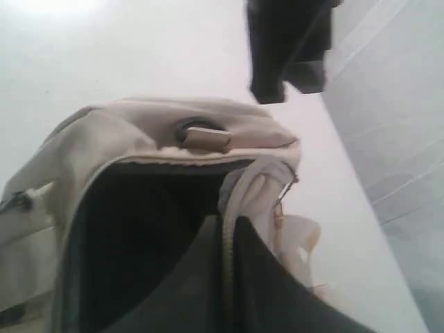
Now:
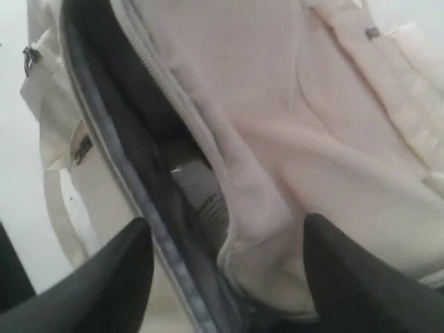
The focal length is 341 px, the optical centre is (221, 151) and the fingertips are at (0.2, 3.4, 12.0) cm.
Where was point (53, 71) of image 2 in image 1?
[38, 229]
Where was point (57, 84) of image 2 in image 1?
[31, 245]
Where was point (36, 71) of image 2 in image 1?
[14, 217]
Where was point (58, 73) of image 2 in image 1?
[43, 233]
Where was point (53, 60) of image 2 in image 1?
[44, 218]
